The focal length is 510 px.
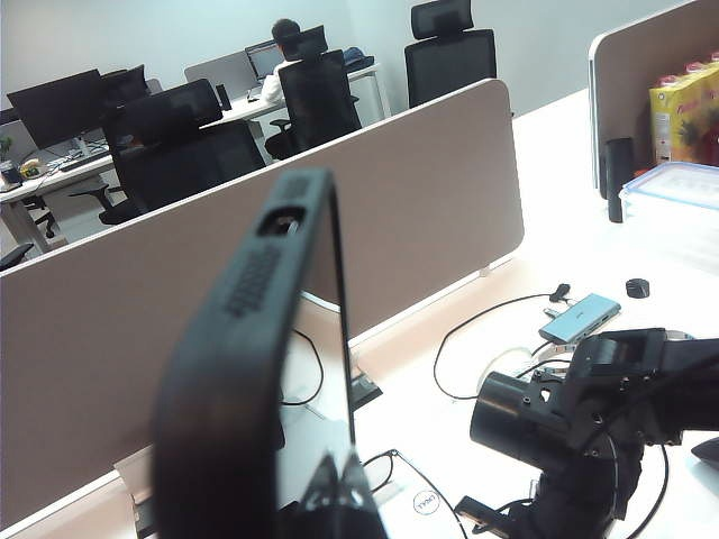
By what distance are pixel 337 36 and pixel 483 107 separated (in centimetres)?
439.3

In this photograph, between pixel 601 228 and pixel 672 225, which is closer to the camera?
pixel 672 225

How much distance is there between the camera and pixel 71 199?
11.351ft

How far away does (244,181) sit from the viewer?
705mm

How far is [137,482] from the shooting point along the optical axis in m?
0.725

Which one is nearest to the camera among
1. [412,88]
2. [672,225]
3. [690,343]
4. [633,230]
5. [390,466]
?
[690,343]

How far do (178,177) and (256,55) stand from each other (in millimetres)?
2386

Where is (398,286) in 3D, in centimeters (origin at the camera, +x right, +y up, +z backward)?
(5.1, -2.9, -89.0)

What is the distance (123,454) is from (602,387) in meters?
0.694

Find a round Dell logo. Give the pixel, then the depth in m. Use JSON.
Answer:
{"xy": [425, 502], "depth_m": 0.584}

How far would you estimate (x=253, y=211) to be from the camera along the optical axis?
725 millimetres

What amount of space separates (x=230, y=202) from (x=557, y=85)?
2.848 m

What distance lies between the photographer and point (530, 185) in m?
1.301

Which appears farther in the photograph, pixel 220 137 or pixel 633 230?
pixel 220 137

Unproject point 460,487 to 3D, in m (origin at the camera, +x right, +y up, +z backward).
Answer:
(0.105, -0.250, -0.589)

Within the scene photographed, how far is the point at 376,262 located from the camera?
0.851 m

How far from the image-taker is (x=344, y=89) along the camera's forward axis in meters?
3.504

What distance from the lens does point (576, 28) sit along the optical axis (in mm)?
2766
